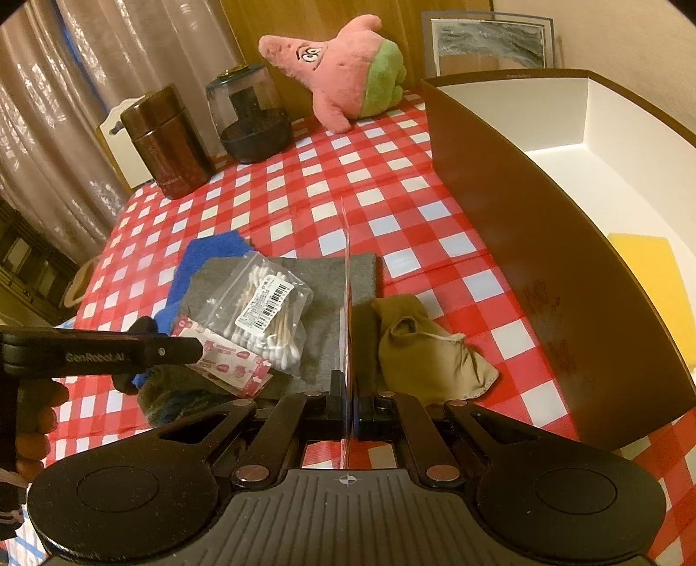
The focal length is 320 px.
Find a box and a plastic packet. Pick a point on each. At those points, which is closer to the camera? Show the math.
Box: pixel (552, 160), depth ≈ 32.0 cm
Plastic packet: pixel (257, 307), depth ≈ 24.4 cm
Depths: 24.4 < 32.0
Answer: plastic packet
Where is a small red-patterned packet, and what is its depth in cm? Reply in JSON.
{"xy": [228, 364], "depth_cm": 22.1}
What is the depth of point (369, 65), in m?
0.397
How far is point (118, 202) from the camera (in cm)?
136.6
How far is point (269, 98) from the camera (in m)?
0.432
